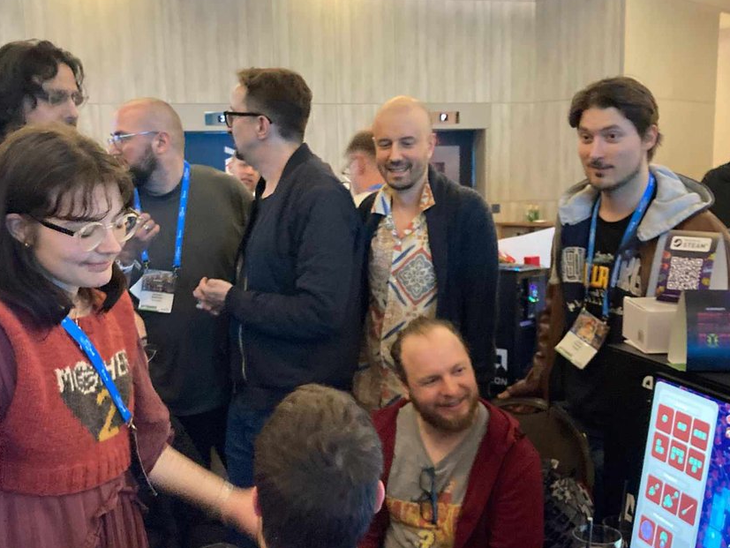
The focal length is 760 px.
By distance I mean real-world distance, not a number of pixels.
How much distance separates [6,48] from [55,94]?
0.18 meters

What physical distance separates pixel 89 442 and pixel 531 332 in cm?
294

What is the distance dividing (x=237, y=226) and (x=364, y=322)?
0.55m

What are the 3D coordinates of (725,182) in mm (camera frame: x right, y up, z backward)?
(3030, 765, -6495)

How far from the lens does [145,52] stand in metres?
6.76

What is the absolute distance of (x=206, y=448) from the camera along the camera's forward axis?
8.69ft

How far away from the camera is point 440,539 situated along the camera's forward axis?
177 cm

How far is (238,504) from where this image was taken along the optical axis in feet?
4.67

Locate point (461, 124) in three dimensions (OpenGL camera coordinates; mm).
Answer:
(964, 1488, -7751)

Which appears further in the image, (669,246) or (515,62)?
(515,62)

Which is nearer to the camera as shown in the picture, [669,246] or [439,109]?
[669,246]

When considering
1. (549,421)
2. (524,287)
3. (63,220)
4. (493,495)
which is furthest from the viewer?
(524,287)

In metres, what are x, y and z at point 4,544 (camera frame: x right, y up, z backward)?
(-0.53, -0.40, -1.10)

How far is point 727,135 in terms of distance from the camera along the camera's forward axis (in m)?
10.1

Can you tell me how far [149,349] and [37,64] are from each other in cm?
88

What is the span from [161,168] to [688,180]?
164 cm

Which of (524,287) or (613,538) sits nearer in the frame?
(613,538)

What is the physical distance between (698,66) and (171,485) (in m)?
8.06

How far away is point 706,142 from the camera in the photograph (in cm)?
827

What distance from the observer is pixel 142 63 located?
6758mm

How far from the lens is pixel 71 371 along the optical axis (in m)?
1.20

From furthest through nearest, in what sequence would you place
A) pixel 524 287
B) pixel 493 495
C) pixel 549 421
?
pixel 524 287 > pixel 549 421 > pixel 493 495

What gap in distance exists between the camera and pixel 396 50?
756 cm
